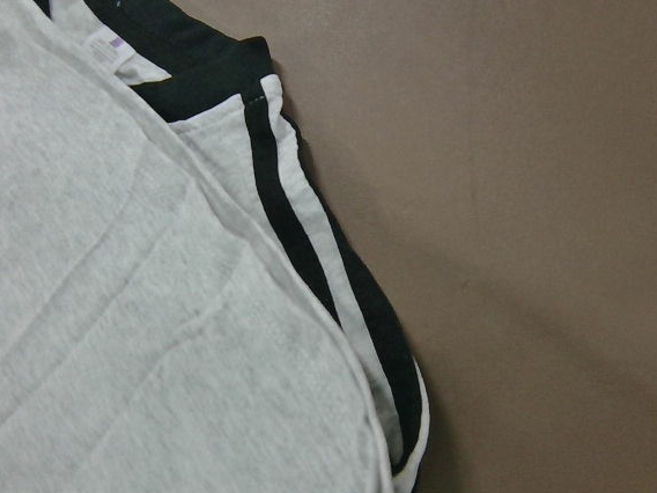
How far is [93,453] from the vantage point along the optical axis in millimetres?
224

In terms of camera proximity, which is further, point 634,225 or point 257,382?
point 257,382

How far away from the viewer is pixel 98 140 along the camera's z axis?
250 millimetres

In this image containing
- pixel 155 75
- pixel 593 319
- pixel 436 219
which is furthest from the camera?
pixel 155 75

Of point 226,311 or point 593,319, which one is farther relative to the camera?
point 226,311

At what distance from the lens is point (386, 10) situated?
0.735ft

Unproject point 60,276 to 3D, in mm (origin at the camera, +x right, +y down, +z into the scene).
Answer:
(-122, 13, 245)

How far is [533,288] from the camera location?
7.42 inches

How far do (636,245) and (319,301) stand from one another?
0.112 meters

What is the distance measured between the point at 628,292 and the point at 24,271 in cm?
25.4

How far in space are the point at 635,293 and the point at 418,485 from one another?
0.099m

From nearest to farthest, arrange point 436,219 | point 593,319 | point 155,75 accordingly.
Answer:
1. point 593,319
2. point 436,219
3. point 155,75

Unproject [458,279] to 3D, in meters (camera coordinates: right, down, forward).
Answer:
(0.048, 0.012, 0.197)

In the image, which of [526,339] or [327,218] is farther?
[327,218]

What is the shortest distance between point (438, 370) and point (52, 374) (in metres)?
0.168

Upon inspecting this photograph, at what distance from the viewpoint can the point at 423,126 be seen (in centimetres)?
21.1

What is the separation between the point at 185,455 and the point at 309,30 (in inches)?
7.24

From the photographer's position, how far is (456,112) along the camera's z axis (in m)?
0.208

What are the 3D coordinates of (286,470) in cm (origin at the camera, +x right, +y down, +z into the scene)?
(-1.5, 8.1, 19.4)

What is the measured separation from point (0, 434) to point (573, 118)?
0.274 metres

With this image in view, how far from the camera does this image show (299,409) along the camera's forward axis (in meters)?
0.197

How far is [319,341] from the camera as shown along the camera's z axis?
0.198m

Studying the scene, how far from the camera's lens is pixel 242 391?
206 millimetres
